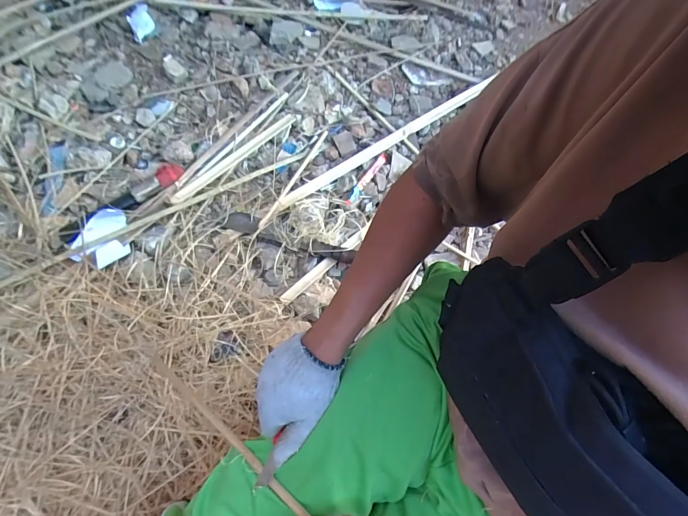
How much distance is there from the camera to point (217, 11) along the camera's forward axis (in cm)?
128.4

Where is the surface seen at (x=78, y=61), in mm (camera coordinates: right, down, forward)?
(-811, -601, 1201)

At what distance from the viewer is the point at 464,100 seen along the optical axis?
1.00 metres

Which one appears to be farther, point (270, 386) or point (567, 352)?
point (270, 386)

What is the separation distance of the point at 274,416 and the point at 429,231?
275mm

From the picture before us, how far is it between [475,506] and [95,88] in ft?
4.43

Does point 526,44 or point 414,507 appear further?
point 526,44

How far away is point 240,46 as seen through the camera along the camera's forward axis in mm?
1184

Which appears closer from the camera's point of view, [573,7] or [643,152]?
[643,152]

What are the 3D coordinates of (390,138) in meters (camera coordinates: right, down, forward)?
(0.124, -0.307, 0.948)

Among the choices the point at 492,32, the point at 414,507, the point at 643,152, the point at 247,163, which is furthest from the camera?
the point at 492,32

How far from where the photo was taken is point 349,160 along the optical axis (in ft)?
3.04

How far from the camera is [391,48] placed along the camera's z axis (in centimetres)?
111.5

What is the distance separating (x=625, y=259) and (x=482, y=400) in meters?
0.14

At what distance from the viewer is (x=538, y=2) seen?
125.6 centimetres

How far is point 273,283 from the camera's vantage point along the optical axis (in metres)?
0.83

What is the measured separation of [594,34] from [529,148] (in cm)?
7.7

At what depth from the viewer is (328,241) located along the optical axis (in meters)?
0.83

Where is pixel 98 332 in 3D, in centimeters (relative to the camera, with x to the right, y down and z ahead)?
(-48.4, 15.0, 74.6)

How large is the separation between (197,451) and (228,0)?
4.662 feet

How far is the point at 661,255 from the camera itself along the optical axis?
16.0cm

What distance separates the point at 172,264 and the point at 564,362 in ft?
2.58

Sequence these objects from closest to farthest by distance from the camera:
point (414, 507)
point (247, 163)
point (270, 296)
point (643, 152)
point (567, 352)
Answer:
point (643, 152)
point (567, 352)
point (414, 507)
point (270, 296)
point (247, 163)
